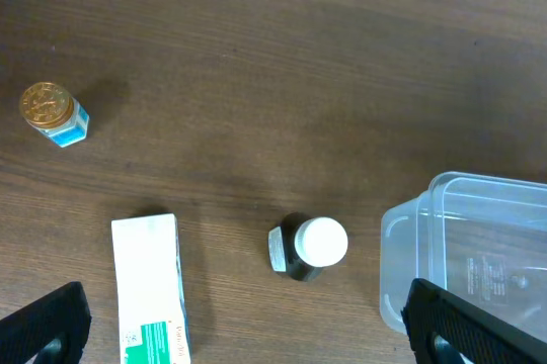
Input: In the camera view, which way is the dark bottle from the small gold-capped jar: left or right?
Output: Right.
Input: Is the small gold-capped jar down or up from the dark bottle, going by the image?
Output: Up.
